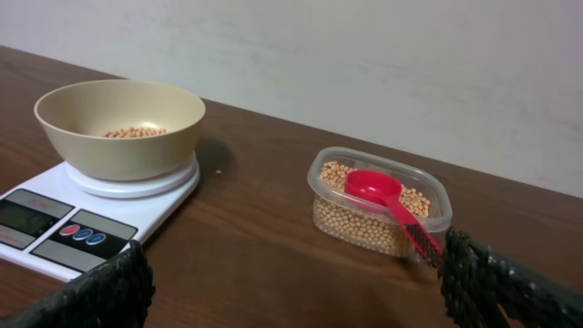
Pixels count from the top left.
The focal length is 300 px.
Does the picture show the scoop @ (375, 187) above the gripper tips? yes
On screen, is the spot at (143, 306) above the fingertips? no
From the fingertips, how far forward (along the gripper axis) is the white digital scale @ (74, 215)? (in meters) 0.165
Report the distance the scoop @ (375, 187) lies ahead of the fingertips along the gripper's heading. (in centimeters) 23.7
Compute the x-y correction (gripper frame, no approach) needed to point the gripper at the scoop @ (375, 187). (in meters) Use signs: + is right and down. [0.102, 0.102]
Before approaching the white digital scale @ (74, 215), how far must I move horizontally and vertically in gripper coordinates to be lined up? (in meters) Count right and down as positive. [-0.210, 0.095]
